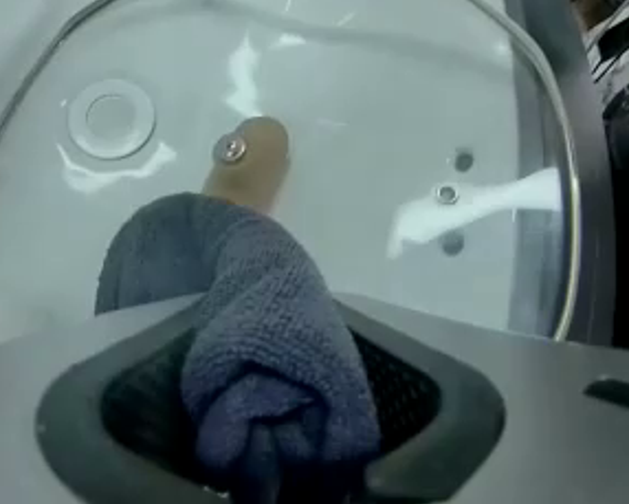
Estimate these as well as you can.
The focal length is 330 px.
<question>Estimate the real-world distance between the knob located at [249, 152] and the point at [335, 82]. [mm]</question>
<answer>95</answer>
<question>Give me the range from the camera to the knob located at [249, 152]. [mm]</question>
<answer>168</answer>
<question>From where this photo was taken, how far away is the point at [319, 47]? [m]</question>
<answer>0.211</answer>
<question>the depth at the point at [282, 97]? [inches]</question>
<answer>8.4</answer>
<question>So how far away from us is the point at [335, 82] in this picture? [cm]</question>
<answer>21.3</answer>
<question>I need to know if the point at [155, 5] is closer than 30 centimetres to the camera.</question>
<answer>yes</answer>
